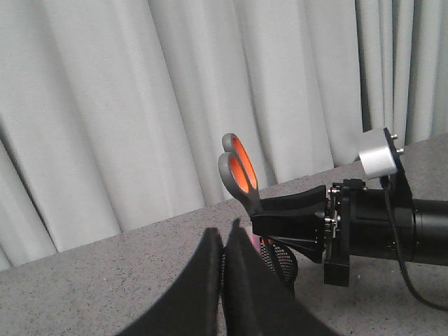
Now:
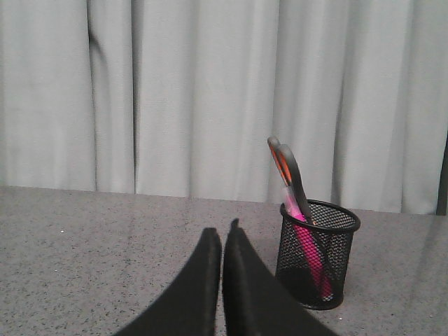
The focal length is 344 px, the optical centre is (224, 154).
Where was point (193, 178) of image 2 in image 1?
[118, 208]
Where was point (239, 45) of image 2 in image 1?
[116, 51]
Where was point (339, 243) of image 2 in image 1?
hidden
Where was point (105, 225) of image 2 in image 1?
[31, 322]
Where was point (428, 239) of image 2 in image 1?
hidden
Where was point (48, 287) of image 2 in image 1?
out of view
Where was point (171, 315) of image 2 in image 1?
on the gripper
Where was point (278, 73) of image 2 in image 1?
[172, 69]
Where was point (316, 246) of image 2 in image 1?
hidden
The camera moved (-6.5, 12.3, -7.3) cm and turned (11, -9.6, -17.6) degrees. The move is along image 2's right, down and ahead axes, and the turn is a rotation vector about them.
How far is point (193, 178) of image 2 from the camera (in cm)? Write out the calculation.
In image 1: (118, 208)
Lens distortion: small
Corrected for the turn = (118, 208) rotated by (-11, 9.6, 17.6) degrees = (154, 247)
Shift in y = 247 - 178 = 69 px
Pixels from centre = 247 - 154 = 93 px
Depth = (focal length * move down - pixels from centre * move ahead) / shift = (344 * 12.3 - 93 * (-7.3)) / 69 = (4231.2 - (-678.9)) / 69 = 4910.1 / 69 = 71.2 cm
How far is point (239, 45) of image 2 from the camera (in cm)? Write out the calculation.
In image 1: (116, 51)
Lens distortion: small
Corrected for the turn = (116, 51) rotated by (-11, 9.6, 17.6) degrees = (203, 104)
Shift in y = 104 - 45 = 59 px
Pixels from centre = 104 - 154 = -50 px
Depth = (focal length * move down - pixels from centre * move ahead) / shift = (344 * 12.3 - (-50) * (-7.3)) / 59 = (4231.2 - 365) / 59 = 3866.2 / 59 = 65.5 cm
